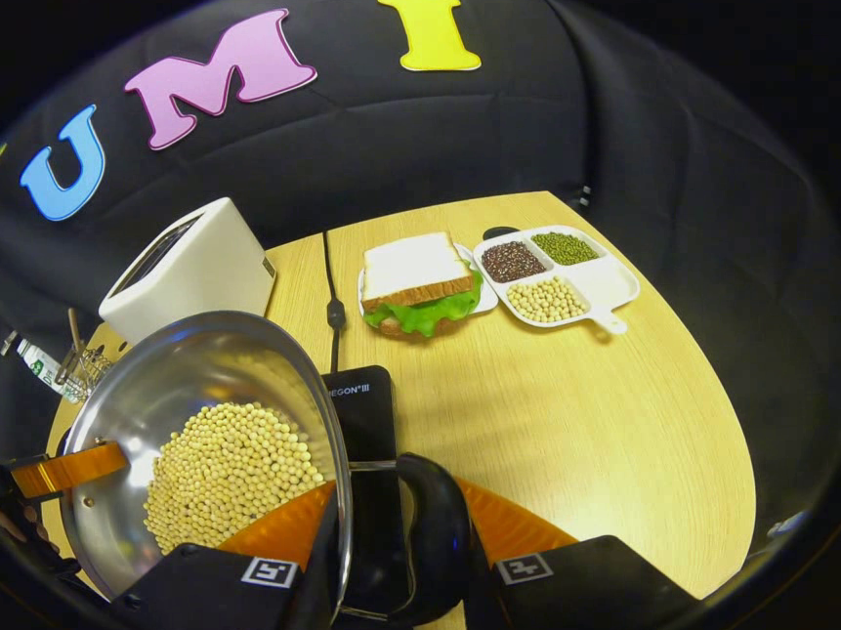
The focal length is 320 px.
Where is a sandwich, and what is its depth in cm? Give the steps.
Pixel: (423, 286)
Opposite edges: (362, 297), (480, 276)
Span in pixels = √((480 − 362)² + (297 − 276)²) = 120 px
Actual span ≈ 11.0 cm
Distance from the camera = focal length × actual span ÷ span in pixels = 320 × 11.0 ÷ 120 = 29.3 cm
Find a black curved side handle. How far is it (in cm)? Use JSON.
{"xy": [441, 530], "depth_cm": 9.6}
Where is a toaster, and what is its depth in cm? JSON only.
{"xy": [201, 272], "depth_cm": 27.4}
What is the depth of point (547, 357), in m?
0.244
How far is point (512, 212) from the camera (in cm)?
41.5
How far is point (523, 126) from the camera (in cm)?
49.7
